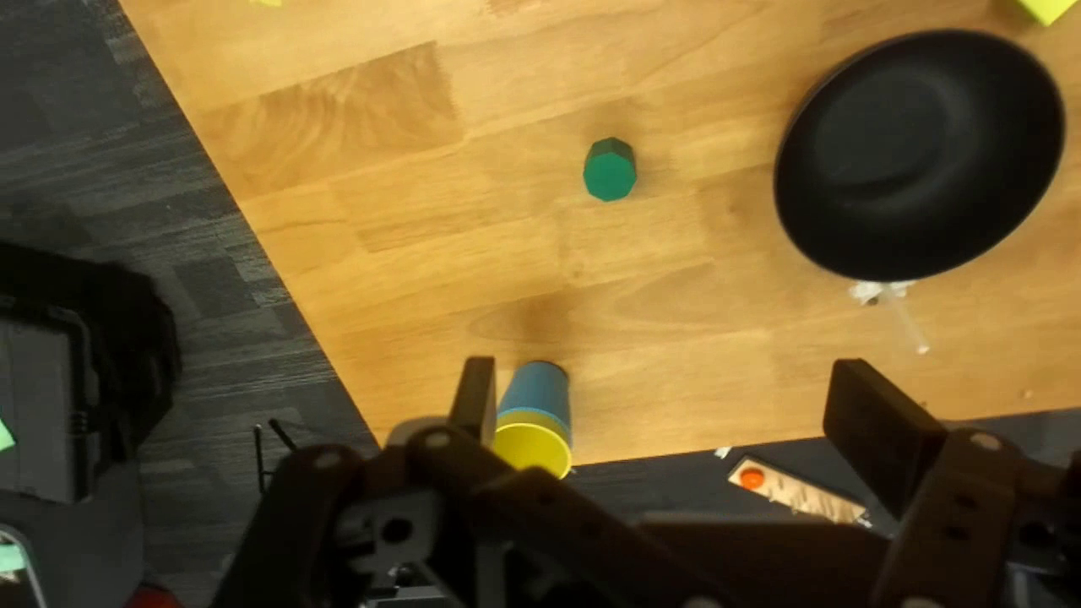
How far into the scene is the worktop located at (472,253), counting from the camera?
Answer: ~56.3 cm
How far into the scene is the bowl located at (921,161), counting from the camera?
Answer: ~46.3 cm
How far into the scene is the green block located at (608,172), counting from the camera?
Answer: ~45.9 cm
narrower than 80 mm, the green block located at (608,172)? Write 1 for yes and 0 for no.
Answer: 1
